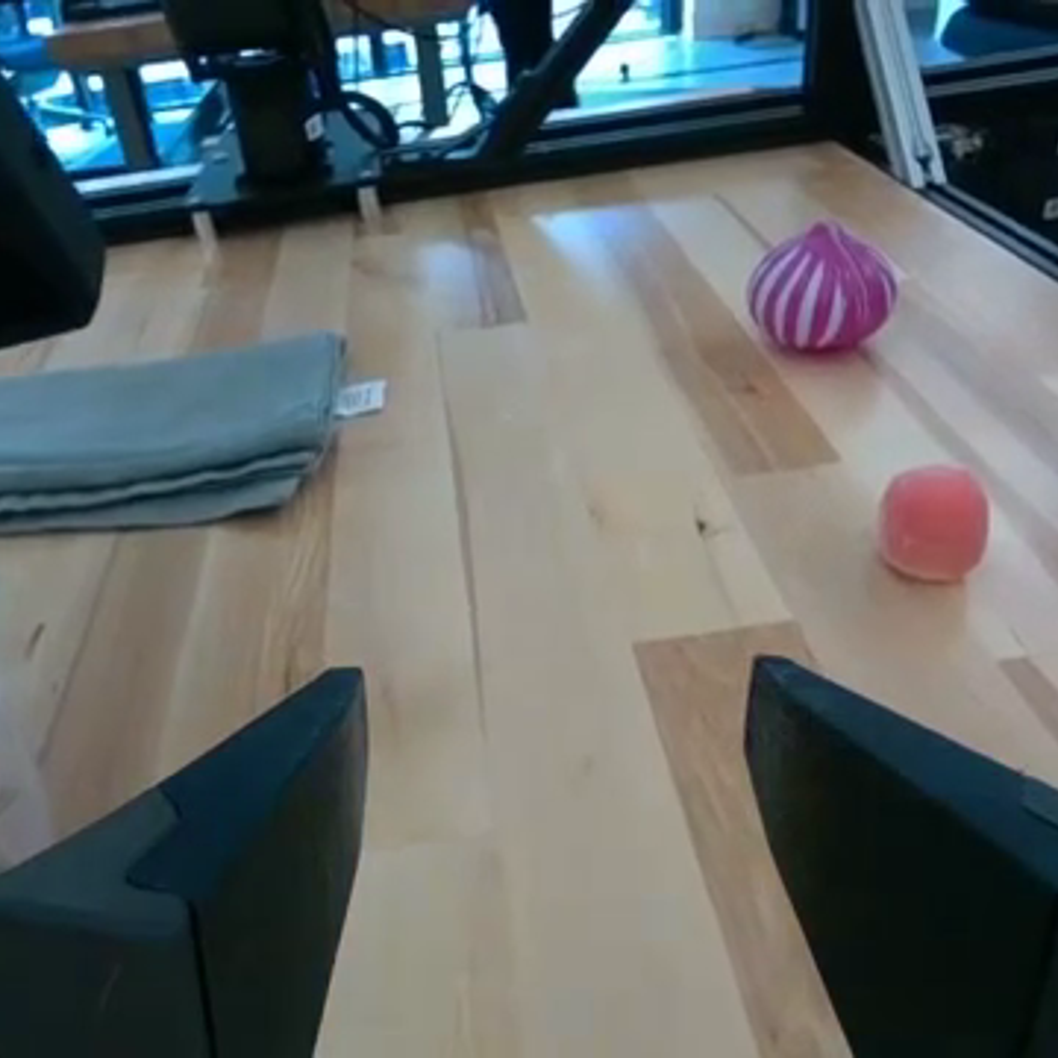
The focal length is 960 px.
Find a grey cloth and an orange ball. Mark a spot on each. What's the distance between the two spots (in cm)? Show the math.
Grey cloth: pixel (174, 442), depth ≈ 36.9 cm
Orange ball: pixel (933, 518), depth ≈ 26.4 cm
Difference in the image plane ≈ 24.4 cm
Depth difference = 36.9 − 26.4 = 10.5 cm
Straight-line distance = √(difference in the image plane² + depth difference²) = √(24.4² + 10.5²) = 26.6 cm
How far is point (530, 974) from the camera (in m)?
0.196
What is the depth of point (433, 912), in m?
0.209
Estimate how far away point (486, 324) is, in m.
0.458
